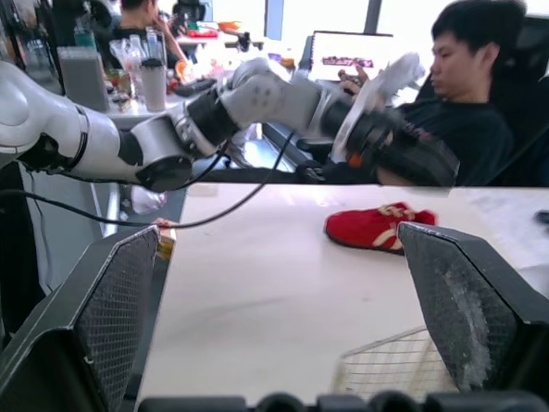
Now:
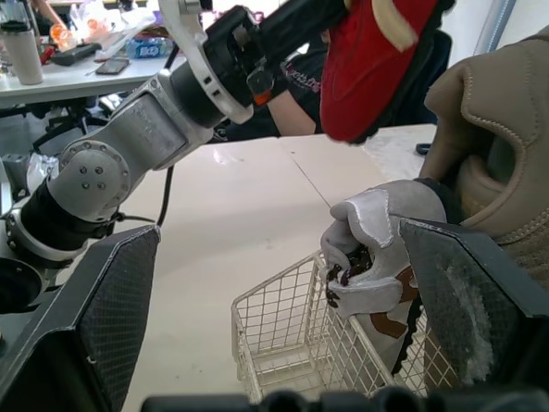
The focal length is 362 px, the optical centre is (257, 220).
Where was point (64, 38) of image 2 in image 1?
[187, 73]
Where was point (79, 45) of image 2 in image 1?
[198, 80]
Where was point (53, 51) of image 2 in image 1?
[176, 84]
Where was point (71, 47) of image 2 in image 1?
[192, 81]
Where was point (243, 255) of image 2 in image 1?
[339, 304]
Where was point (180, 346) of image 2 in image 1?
[269, 387]
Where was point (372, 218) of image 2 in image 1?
hidden
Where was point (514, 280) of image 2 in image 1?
on the gripper
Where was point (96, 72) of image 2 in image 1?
hidden
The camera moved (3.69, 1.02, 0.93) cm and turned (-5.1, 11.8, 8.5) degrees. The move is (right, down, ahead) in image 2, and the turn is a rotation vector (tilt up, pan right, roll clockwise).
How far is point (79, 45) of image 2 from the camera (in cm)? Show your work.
Same point in image 1: (198, 80)
Lens distortion: small
Without the rotation = (198, 80) rotated by (5.1, -11.8, -8.5) degrees = (88, 48)
Disparity in x = 88 − 79 = 9 px, too small to triangulate
Depth by eye ≈ 126.2 cm
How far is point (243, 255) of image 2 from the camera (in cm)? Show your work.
Same point in image 1: (339, 304)
Lens distortion: small
Without the rotation = (339, 304) rotated by (5.1, -11.8, -8.5) degrees = (271, 262)
Disparity in x = 271 − 243 = 28 px
Pixels from centre = 271 − 257 = 14 px
Depth = (focal length × move right − pixels from centre × move ahead) ÷ disparity = (362 × 3.69 − 14 × 0.93) ÷ 28 = (1335.78 − 13.02) ÷ 28 = 1322.76 ÷ 28 = 47.2 cm
